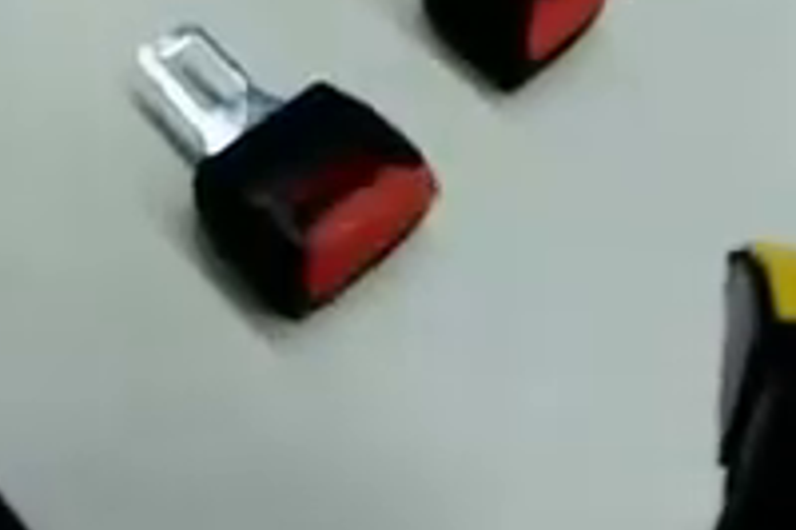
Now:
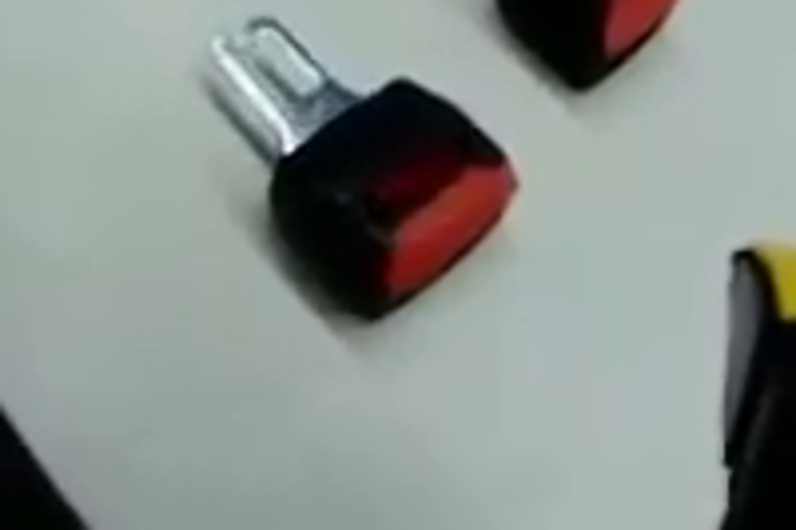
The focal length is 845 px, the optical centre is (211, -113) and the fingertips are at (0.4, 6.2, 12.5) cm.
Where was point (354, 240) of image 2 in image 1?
[274, 242]
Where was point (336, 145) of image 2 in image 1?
[257, 149]
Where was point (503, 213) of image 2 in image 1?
[423, 214]
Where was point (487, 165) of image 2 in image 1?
[405, 167]
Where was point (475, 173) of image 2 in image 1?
[393, 175]
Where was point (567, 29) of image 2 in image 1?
[492, 32]
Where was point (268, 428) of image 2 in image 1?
[195, 429]
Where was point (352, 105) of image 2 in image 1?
[273, 109]
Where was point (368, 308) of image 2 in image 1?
[290, 309]
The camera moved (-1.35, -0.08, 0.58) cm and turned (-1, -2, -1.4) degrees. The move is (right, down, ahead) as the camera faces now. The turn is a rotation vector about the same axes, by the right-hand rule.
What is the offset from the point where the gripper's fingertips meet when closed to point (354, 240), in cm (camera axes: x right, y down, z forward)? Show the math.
Match in image 1: (274, 242)
Lens distortion: too large to triangulate
Estimated depth ~ 17.9 cm
Right of the camera ~ 3.3 cm
Down from the camera ~ 8.1 cm
Offset = (right, down, depth) - fingertips = (3.3, 8.1, 17.9) - (0.4, 6.2, 12.5) = (2.9, 1.9, 5.4) cm
Between the fingers? no
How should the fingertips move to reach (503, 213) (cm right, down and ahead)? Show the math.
Match in image 1: (423, 214)
Lens distortion: too large to triangulate
Estimated depth ~ 19.3 cm
Right of the camera ~ 7.4 cm
Down from the camera ~ 8.2 cm
Offset = (right, down, depth) - fingertips = (7.4, 8.2, 19.3) - (0.4, 6.2, 12.5) = (7.0, 2.0, 6.8) cm
Between the fingers? no
